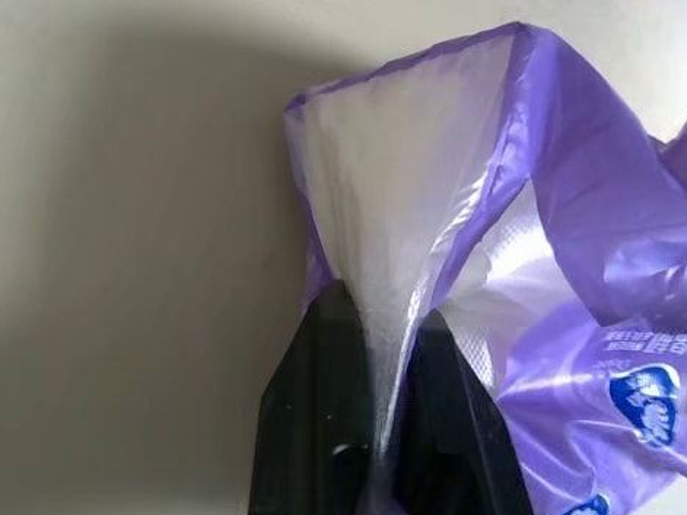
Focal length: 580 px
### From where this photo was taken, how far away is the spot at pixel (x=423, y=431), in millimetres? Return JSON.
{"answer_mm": 72}

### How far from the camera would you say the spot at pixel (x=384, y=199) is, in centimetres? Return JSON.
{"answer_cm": 8.6}

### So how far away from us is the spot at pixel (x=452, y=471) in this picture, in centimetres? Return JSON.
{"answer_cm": 7.0}

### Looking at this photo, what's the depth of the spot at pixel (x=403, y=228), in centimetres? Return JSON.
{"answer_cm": 8.3}

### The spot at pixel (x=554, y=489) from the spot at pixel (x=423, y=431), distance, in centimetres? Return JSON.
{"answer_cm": 6.9}

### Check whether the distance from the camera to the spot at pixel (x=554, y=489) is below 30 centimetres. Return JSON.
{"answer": true}

